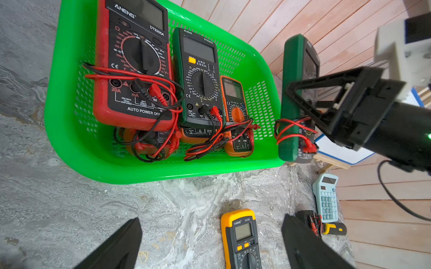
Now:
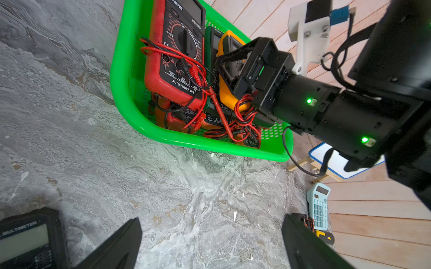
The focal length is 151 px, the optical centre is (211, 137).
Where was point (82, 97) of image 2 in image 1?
[39, 136]
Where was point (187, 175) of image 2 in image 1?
[174, 197]
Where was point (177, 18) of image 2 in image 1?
[128, 28]
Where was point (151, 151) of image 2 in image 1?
hidden
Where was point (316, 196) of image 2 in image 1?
[323, 188]
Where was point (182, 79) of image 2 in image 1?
[142, 102]
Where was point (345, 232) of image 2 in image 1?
[359, 219]
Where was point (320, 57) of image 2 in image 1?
moved
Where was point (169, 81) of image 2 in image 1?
[122, 110]
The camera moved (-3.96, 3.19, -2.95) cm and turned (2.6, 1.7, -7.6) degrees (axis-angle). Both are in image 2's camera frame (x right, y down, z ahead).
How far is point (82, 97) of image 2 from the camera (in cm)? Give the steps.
Same point in image 1: (39, 136)
Lens distortion: small
Corrected for the turn = (39, 136) rotated by (-2.6, -1.7, 7.6) degrees = (30, 119)
Shift in x = 30 - 82 = -52 px
Pixels from centre = 30 - 211 = -181 px
Depth = (focal length * move right - pixels from centre * move ahead) / shift = (151 * (-3.96) - (-181) * (-2.95)) / (-52) = (-597.96 - 533.95) / (-52) = -1131.91 / (-52) = 21.8 cm
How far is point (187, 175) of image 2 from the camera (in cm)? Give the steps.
Same point in image 1: (174, 197)
Lens distortion: small
Corrected for the turn = (174, 197) rotated by (-2.6, -1.7, 7.6) degrees = (160, 200)
Shift in x = 160 - 187 = -27 px
Pixels from centre = 160 - 211 = -51 px
Depth = (focal length * move right - pixels from centre * move ahead) / shift = (151 * (-3.96) - (-51) * (-2.95)) / (-27) = (-597.96 - 150.45) / (-27) = -748.41 / (-27) = 27.7 cm
